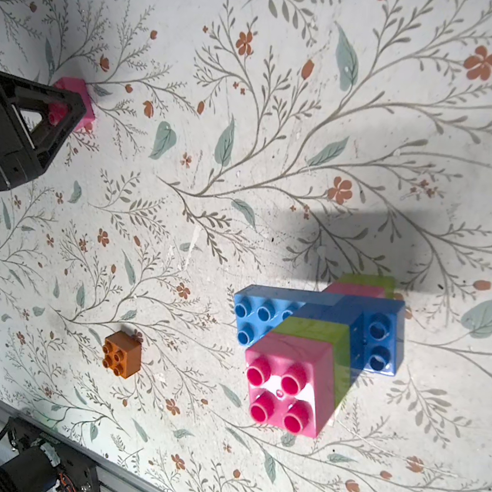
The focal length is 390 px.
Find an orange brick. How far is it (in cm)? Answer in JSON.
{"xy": [121, 354], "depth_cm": 38.1}
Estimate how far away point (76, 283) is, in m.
0.42
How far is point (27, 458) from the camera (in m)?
0.54
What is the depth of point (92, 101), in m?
0.34
